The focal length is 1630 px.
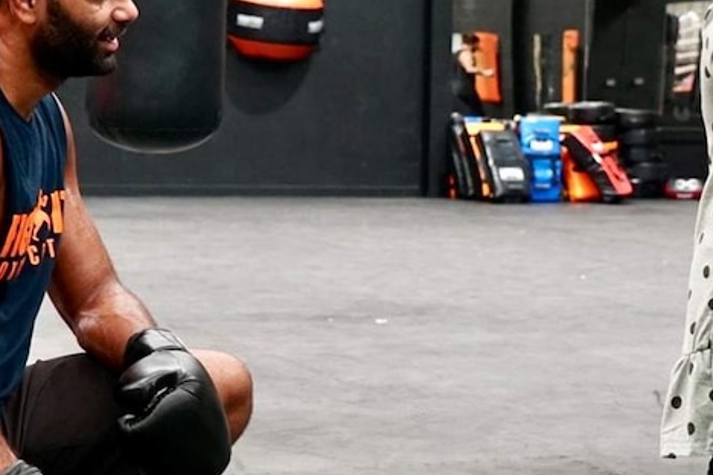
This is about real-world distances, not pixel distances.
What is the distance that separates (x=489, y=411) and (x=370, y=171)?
922 cm

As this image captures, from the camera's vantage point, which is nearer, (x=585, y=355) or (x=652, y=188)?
(x=585, y=355)

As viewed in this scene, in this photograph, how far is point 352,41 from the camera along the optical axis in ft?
45.5

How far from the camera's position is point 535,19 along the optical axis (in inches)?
638

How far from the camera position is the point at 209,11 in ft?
17.8

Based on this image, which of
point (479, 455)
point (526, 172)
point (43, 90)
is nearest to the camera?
point (43, 90)

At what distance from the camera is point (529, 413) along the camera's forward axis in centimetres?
482

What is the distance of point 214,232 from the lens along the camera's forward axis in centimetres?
1019

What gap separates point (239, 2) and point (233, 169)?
4.61 feet

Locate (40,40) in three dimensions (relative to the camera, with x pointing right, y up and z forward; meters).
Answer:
(-0.45, 0.28, 2.33)

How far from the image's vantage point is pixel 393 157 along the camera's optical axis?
1407cm

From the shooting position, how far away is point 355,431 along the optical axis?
14.8ft

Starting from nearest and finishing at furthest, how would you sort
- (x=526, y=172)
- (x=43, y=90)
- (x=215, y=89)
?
(x=43, y=90) < (x=215, y=89) < (x=526, y=172)

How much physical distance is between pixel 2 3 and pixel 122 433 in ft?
2.07

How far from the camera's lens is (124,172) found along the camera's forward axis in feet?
42.7

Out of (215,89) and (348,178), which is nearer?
(215,89)

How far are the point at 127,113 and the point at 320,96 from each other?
8.51m

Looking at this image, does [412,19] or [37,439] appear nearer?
[37,439]

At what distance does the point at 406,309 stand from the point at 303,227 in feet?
12.8

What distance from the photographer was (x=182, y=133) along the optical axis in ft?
17.6

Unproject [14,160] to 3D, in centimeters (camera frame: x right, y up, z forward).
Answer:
(-48, 11, 231)

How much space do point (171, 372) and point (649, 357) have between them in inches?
146

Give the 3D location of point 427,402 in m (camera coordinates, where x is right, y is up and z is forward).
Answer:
(0.22, -0.50, 4.96)
